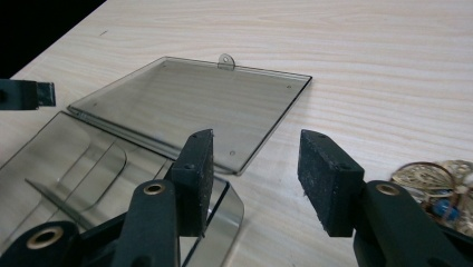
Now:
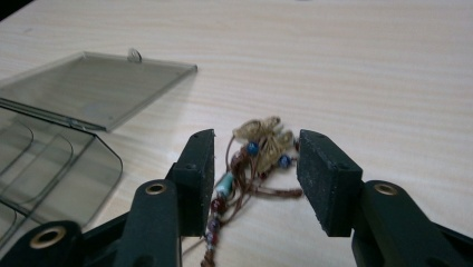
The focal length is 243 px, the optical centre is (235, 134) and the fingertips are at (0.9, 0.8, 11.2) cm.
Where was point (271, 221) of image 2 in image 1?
out of view
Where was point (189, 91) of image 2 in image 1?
[306, 110]
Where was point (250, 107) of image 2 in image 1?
[403, 138]
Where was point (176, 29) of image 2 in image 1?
[270, 29]
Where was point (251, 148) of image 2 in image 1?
[446, 210]
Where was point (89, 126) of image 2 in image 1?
[221, 170]
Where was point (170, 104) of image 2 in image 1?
[285, 126]
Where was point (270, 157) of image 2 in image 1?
out of view
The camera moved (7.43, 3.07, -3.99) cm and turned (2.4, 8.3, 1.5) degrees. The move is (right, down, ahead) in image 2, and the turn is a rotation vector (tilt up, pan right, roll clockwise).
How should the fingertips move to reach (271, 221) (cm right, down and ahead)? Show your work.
Match in image 1: out of view, so can't triangulate
Depth ~ 15.2 cm
Right of the camera = (x - centre x) * depth / focal length = (271 - 235) * 15.2 / 243 = 2.3 cm
Down from the camera = (y - centre y) * depth / focal length = (221 - 134) * 15.2 / 243 = 5.4 cm
From the fingertips = (right, down, depth) - fingertips = (2.3, 5.4, 15.2) - (0.9, 0.8, 11.2) = (1.4, 4.6, 4.0) cm
Between the fingers? no
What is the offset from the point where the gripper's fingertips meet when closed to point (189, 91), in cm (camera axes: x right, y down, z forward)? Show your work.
Match in image 1: (306, 110)
Lens distortion: small
Without the rotation = (306, 110) rotated by (-2.4, -8.3, -1.5) degrees = (268, 119)
Parallax in x = 268 - 189 = 79 px
Pixels from centre = 268 - 235 = 33 px
Depth = (focal length * move right - pixels from centre * move ahead) / parallax = (243 * 7.43 - 33 * (-3.99)) / 79 = (1805.49 - (-131.67)) / 79 = 1937.16 / 79 = 24.5 cm
Right of the camera = (x - centre x) * depth / focal length = (189 - 235) * 24.5 / 243 = -4.6 cm
Down from the camera = (y - centre y) * depth / focal length = (91 - 134) * 24.5 / 243 = -4.3 cm
From the fingertips = (right, down, depth) - fingertips = (-4.6, -4.3, 24.5) - (0.9, 0.8, 11.2) = (-5.5, -5.1, 13.3) cm
Between the fingers? no
